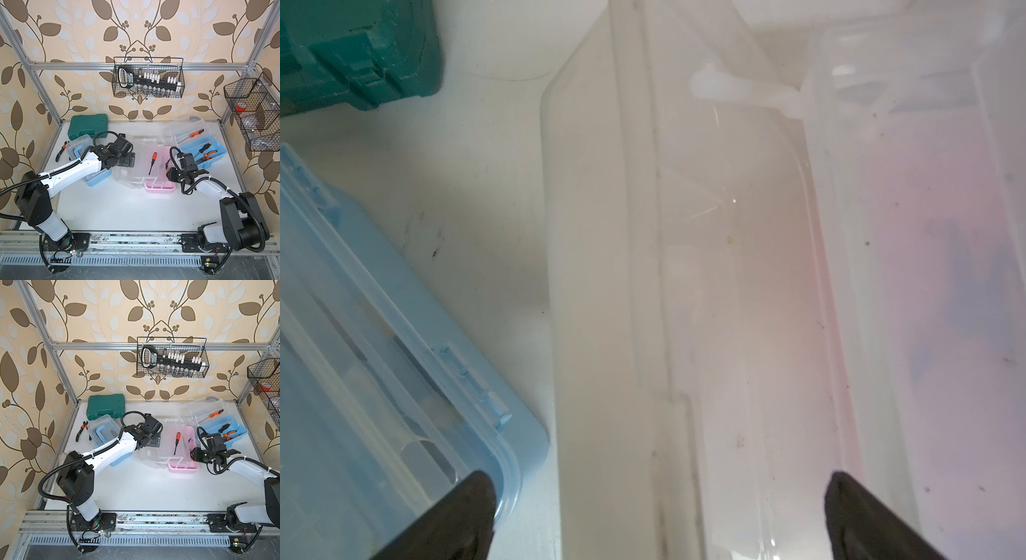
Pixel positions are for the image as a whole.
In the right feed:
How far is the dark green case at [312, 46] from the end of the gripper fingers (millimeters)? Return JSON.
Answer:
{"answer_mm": 319}
